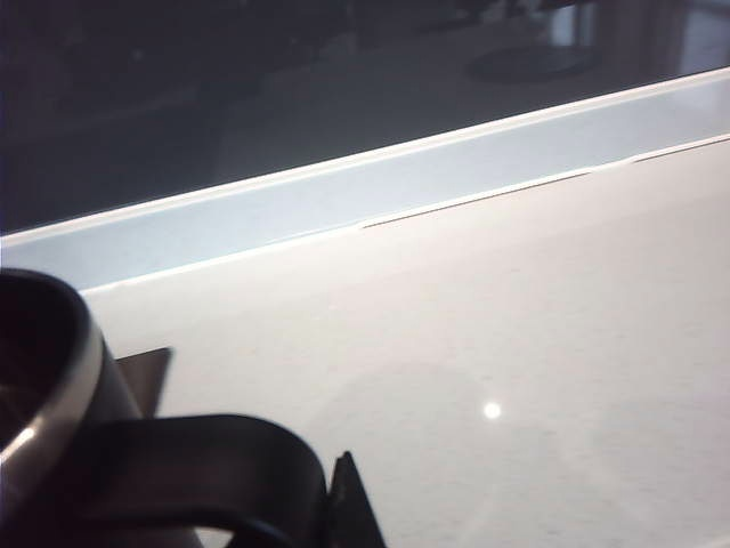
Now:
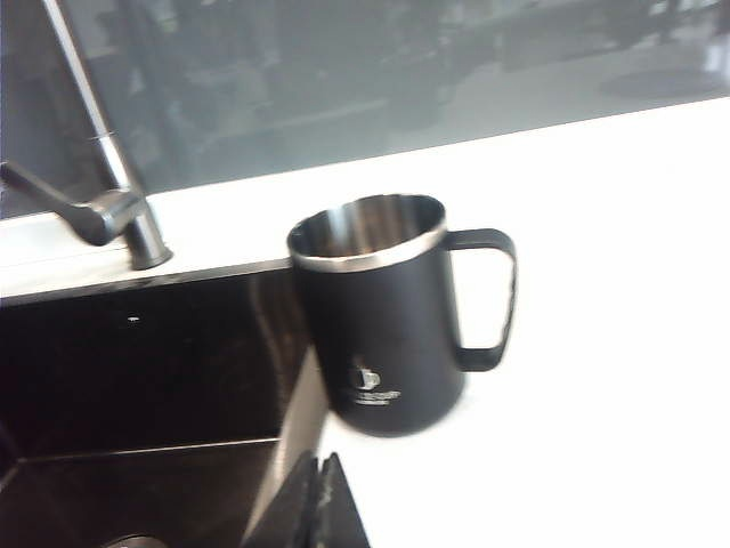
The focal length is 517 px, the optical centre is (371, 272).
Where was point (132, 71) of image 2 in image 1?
out of view
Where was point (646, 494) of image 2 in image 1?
out of view
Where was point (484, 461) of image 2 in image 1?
out of view
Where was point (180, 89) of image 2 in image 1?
out of view
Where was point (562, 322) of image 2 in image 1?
[493, 514]
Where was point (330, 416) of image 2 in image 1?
out of view
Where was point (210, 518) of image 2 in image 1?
out of view
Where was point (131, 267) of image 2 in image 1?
out of view
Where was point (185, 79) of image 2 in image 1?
out of view
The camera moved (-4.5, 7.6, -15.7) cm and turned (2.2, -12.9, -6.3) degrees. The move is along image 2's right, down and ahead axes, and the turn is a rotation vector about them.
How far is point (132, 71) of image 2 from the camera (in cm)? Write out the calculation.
Match in image 1: out of view, so can't triangulate
Estimated depth ≈ 56.1 cm
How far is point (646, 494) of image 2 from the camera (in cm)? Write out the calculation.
Match in image 1: out of view, so can't triangulate
Estimated depth ≈ 22.2 cm
